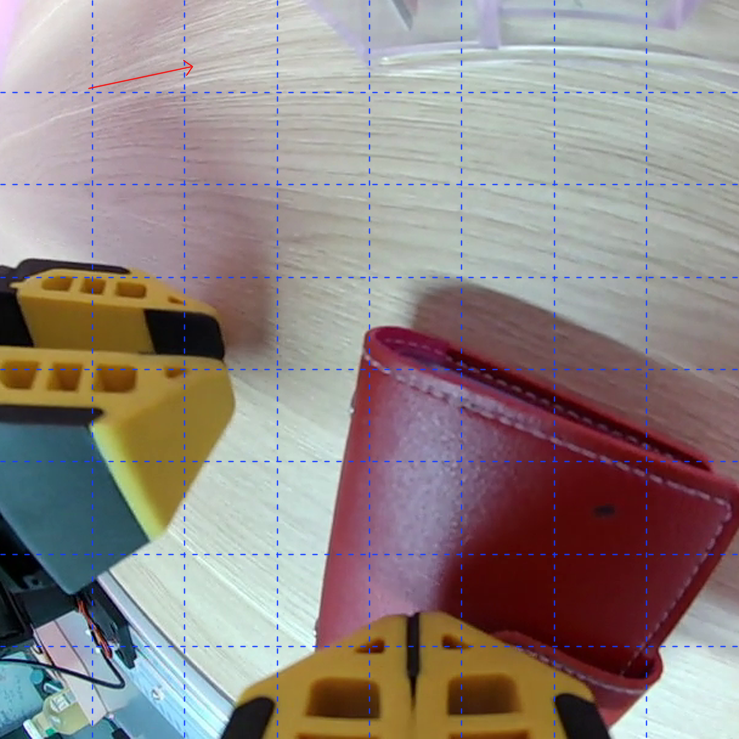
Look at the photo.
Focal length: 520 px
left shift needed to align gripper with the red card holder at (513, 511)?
No.
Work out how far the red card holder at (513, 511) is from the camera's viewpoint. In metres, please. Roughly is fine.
0.08 m.
